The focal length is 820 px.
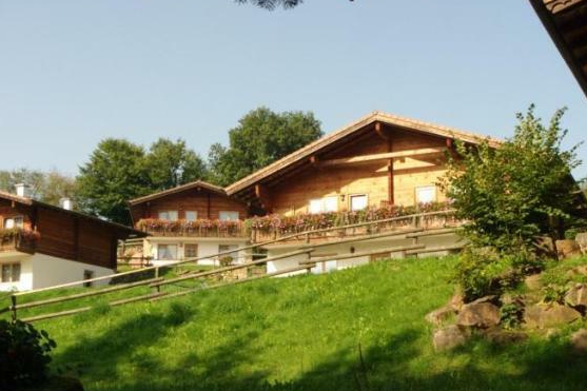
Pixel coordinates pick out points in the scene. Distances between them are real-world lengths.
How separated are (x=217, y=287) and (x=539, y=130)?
33.5 ft

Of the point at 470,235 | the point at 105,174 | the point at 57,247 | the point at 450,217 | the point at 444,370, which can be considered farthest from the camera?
the point at 105,174

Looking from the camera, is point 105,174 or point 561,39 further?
point 105,174

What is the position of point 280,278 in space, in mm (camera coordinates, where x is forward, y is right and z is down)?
(25088, -393, 2572)

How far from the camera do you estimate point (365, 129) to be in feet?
121

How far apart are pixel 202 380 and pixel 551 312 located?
6.76 m

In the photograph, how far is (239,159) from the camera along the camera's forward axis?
80.0m

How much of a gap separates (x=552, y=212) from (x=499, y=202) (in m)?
1.18

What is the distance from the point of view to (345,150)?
37945 millimetres

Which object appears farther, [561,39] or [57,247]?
[57,247]

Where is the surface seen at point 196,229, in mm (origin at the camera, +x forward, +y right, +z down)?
(54698, -6489, 2292)

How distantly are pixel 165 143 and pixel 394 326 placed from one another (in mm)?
61198

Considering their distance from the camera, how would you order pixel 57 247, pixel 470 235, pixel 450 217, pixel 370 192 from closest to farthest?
pixel 470 235, pixel 450 217, pixel 370 192, pixel 57 247

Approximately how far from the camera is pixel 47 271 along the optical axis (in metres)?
45.6

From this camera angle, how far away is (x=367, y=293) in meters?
21.0

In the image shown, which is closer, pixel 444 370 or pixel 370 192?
pixel 444 370

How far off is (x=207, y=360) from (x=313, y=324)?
2899 mm

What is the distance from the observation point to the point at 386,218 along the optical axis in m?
34.9

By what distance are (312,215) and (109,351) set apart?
18023 mm

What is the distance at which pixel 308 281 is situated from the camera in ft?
76.3

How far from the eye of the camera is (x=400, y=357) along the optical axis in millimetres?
15565

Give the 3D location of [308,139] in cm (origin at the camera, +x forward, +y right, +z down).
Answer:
(8081, 140, -532)

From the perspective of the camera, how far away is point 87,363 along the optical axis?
18.6m
